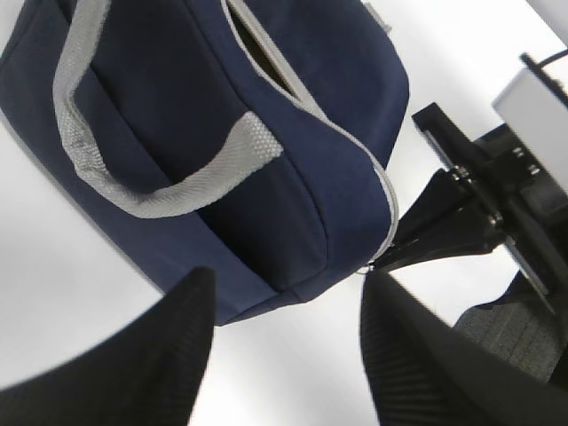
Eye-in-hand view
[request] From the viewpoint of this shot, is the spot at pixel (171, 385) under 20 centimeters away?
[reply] yes
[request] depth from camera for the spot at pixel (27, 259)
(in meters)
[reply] 0.33 meters or so.
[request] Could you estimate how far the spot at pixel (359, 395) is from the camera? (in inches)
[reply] 15 inches, roughly.
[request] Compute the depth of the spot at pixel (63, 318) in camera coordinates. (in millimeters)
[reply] The camera is 327 millimeters from the spot at pixel (63, 318).
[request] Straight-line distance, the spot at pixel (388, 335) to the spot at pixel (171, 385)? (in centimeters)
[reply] Around 5 centimeters.
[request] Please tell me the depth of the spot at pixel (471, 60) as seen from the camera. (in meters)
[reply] The camera is 0.58 meters from the spot at pixel (471, 60).
